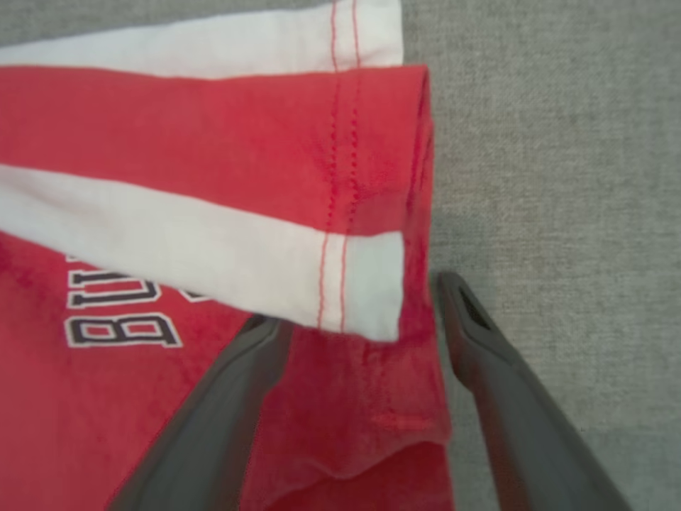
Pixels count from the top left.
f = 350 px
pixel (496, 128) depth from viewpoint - 0.093 m
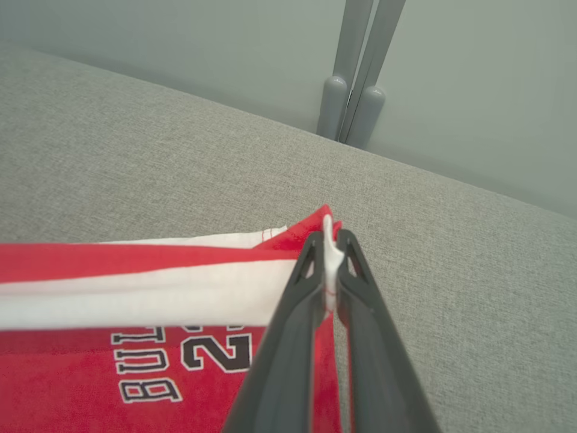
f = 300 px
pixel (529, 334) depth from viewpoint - 0.186 m
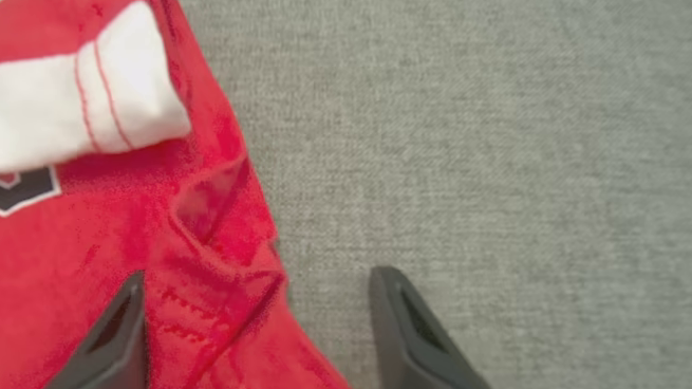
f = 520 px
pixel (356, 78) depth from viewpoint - 0.134 m
